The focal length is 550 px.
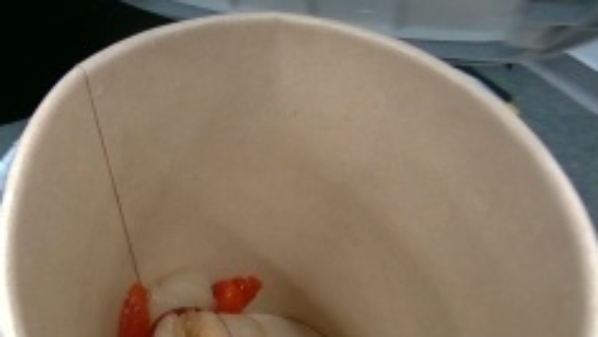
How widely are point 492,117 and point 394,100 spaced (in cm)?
1.7

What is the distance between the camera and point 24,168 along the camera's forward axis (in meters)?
0.07

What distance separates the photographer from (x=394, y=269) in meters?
0.13

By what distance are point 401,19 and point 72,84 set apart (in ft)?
0.48

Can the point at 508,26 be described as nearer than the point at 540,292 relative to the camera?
No

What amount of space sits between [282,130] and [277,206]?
0.03 metres

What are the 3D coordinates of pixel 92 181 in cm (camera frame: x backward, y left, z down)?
(-9.1, 3.6, 0.2)

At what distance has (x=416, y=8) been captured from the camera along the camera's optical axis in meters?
0.19

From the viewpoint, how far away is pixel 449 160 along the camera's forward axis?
0.328 ft

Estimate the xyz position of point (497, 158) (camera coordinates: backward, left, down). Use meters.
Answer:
(-0.093, -0.031, -0.001)

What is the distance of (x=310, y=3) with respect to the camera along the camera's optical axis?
0.689 ft

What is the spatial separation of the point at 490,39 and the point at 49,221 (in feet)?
0.55

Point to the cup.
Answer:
[383,191]

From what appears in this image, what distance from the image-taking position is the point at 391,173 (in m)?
0.12

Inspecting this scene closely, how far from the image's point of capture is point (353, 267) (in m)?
0.14

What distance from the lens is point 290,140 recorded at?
4.94 inches

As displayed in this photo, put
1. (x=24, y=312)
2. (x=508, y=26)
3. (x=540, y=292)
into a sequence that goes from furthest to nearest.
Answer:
(x=508, y=26) → (x=540, y=292) → (x=24, y=312)

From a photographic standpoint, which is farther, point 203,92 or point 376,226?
point 376,226
